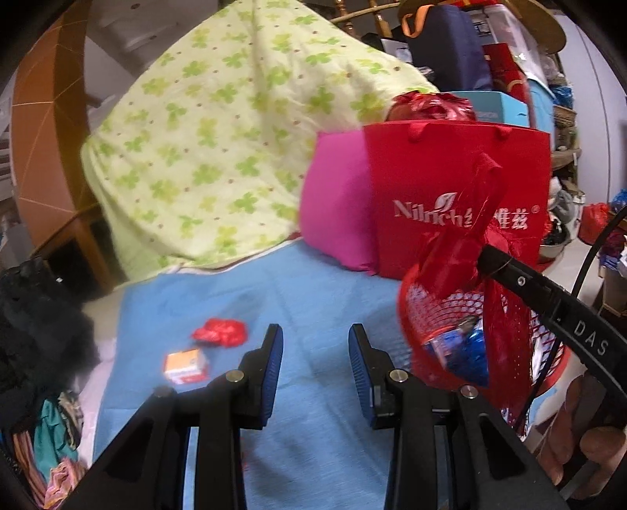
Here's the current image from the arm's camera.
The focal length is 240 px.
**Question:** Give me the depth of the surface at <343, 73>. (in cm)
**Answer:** I'd estimate 56.3 centimetres.

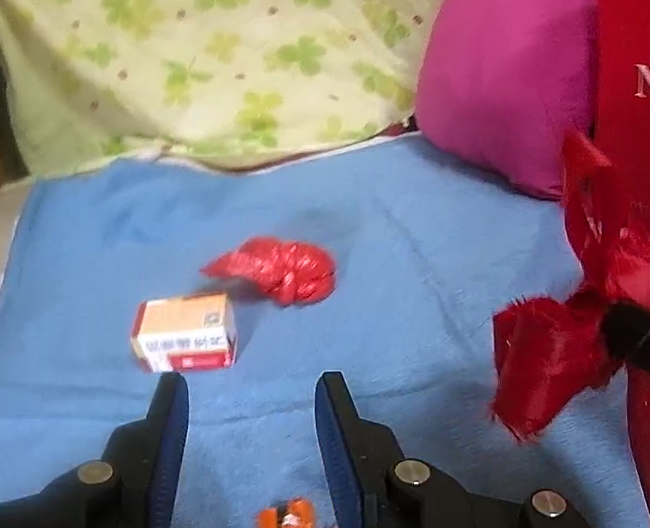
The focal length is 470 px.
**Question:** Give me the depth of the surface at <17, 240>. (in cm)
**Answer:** I'd estimate 58.3 centimetres.

